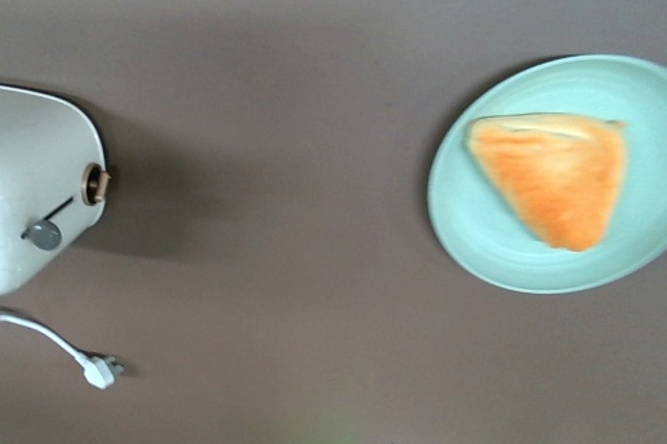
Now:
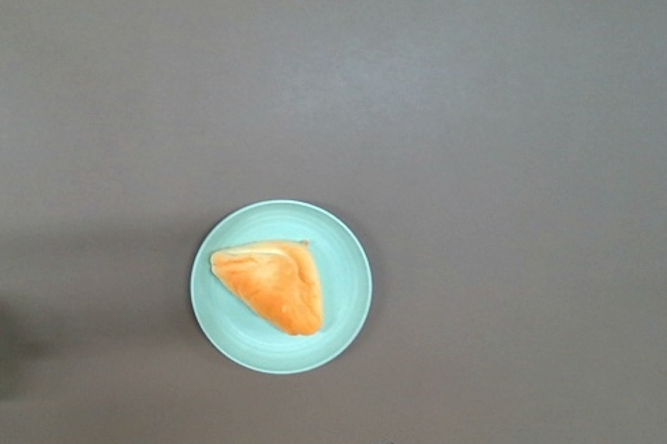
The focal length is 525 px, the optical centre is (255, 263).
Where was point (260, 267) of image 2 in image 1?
[552, 154]
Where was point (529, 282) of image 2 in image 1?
out of view
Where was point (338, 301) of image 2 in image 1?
[629, 212]
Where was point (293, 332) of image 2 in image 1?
[556, 244]
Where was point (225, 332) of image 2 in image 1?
[459, 227]
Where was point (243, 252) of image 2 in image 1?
[526, 128]
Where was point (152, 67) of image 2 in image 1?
out of view
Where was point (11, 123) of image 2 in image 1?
out of view
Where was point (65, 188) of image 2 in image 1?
out of view
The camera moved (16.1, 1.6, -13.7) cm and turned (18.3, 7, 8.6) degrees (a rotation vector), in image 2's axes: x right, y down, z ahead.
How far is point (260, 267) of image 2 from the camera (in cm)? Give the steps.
Match in image 1: (552, 154)
Lens distortion: small
Corrected for the turn = (552, 154) rotated by (-18.3, -7, -8.6) degrees = (461, 289)
Disparity in x = 461 - 260 = 201 px
Pixels from centre = 461 - 255 = 206 px
Depth = (focal length · move right - pixels from centre · move ahead) / disparity = (525 · 16.1 - 206 · (-13.7)) / 201 = (8452.5 - (-2822.2)) / 201 = 11274.7 / 201 = 56.1 cm
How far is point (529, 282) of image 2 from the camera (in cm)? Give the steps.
Match in image 1: out of view, so can't triangulate
Estimated depth ≈ 59.4 cm
